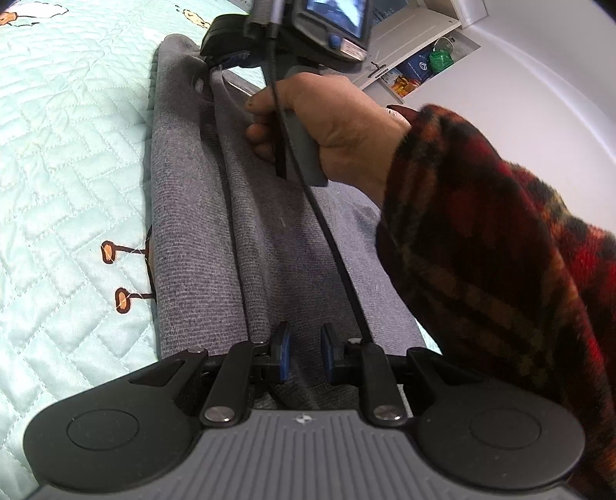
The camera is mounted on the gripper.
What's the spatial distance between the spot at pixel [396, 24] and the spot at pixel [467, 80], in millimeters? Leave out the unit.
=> 1084
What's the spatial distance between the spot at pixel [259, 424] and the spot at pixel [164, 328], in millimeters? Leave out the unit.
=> 65
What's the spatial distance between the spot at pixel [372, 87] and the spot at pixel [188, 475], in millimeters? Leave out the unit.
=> 2851
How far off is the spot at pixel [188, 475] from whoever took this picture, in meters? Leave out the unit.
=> 0.040
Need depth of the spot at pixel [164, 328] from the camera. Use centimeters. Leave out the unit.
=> 10.1
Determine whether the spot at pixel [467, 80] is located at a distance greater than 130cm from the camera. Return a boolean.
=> true
